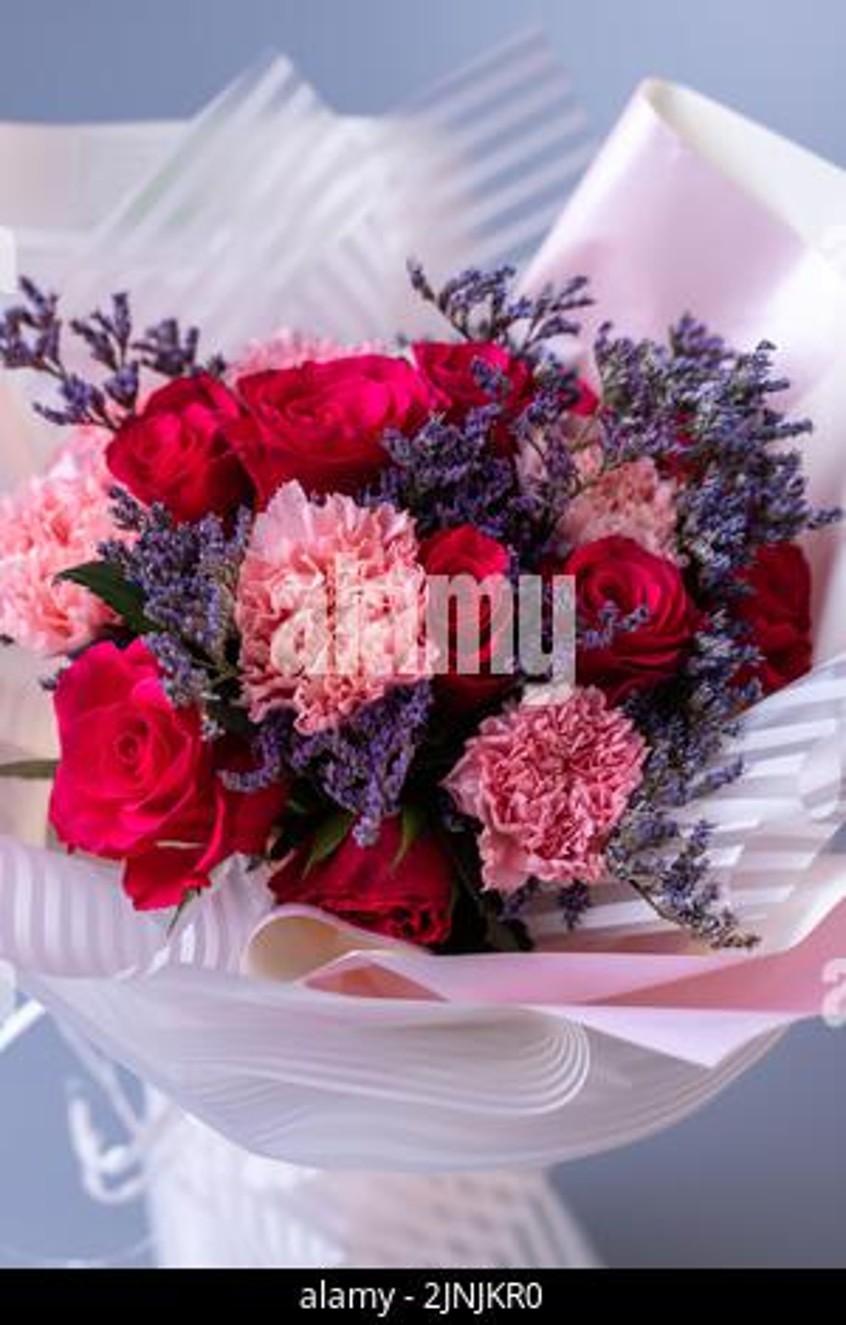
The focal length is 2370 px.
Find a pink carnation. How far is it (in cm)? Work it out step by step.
Pixel: (328, 607)
Edges: (314, 731), (342, 497)
Span in pixels = sqrt((342 - 314)^2 + (731 - 497)^2) = 236 px
Actual span ≈ 6.8 cm
Distance = focal length * actual span / span in pixels = 2370 * 6.8 / 236 = 68.3 cm
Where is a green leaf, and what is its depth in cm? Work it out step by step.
Pixel: (111, 593)
Edges: (71, 568), (153, 627)
Span in pixels = sqrt((153 - 71)^2 + (627 - 568)^2) = 101 px
Actual span ≈ 3.1 cm
Distance = focal length * actual span / span in pixels = 2370 * 3.1 / 101 = 72.7 cm
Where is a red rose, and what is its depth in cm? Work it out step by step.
Pixel: (145, 779)
Edges: (74, 663), (207, 883)
Span in pixels = sqrt((207 - 74)^2 + (883 - 663)^2) = 257 px
Actual span ≈ 7.6 cm
Distance = focal length * actual span / span in pixels = 2370 * 7.6 / 257 = 70.1 cm
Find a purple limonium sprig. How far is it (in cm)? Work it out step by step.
Pixel: (181, 590)
Edges: (156, 503), (210, 697)
Span in pixels = sqrt((210 - 156)^2 + (697 - 503)^2) = 201 px
Actual span ≈ 5.8 cm
Distance = focal length * actual span / span in pixels = 2370 * 5.8 / 201 = 68.4 cm
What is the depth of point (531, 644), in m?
0.699
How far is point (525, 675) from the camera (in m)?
0.705
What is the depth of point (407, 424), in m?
0.717
